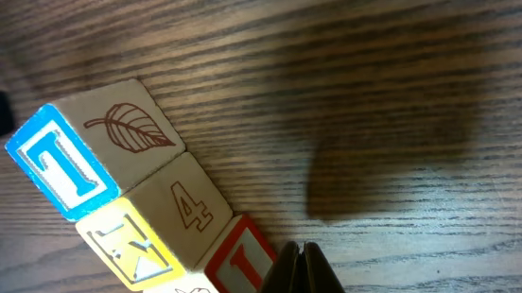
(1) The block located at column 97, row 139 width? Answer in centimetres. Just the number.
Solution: 2.9
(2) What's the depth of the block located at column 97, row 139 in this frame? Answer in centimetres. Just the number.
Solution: 8.3
